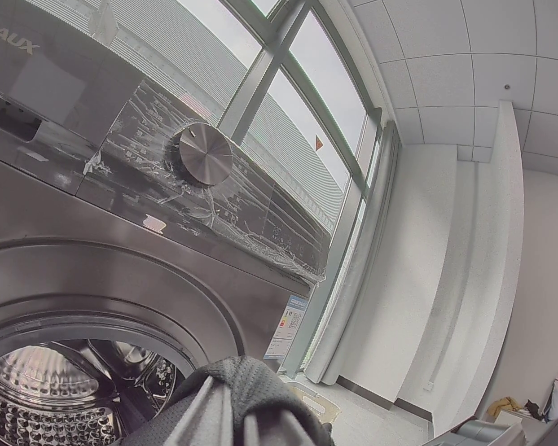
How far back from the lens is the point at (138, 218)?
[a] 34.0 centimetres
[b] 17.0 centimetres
b
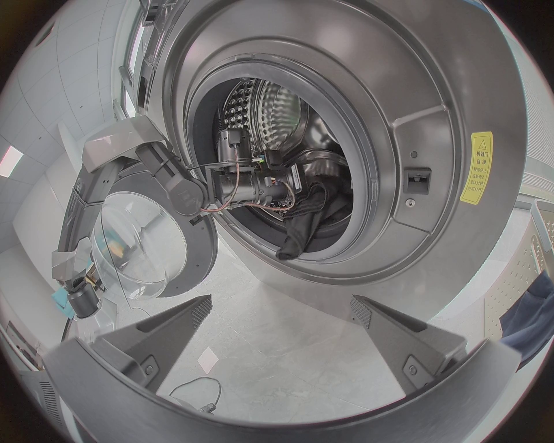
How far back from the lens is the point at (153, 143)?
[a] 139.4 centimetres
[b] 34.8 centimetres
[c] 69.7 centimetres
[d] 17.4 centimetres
d
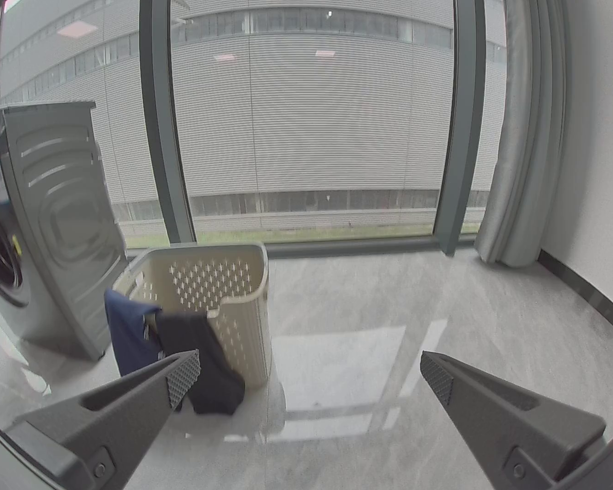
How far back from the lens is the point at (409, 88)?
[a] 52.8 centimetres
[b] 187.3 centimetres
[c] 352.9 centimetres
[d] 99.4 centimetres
d
